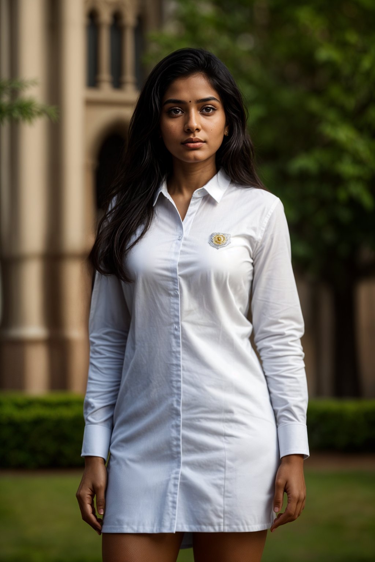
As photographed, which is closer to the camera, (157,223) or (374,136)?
(157,223)

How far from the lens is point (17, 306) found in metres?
9.68

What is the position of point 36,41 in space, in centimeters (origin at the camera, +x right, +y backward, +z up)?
(-199, -955, 315)

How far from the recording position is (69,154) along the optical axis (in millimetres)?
9602

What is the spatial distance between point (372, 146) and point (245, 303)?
7241mm

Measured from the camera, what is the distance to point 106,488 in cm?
177

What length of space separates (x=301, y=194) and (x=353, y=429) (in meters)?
3.00

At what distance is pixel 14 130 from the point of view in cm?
957

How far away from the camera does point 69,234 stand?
969cm

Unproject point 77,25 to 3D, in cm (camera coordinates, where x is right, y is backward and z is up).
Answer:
(-146, -970, 341)

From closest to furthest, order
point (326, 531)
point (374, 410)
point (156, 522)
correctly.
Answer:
point (156, 522) → point (326, 531) → point (374, 410)

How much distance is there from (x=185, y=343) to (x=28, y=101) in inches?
100

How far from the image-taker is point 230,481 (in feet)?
5.59

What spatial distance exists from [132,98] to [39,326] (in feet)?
11.1

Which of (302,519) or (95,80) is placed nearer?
(302,519)

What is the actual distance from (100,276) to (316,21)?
7509mm

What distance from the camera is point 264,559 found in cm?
482

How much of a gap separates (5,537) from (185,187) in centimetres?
437

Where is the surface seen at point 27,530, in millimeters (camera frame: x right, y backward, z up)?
(-1243, -5645, -1936)

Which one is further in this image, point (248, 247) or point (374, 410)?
point (374, 410)

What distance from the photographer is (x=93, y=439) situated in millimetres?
1796

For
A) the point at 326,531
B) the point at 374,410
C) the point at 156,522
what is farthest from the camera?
the point at 374,410

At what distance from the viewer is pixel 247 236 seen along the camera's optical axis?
70.6 inches
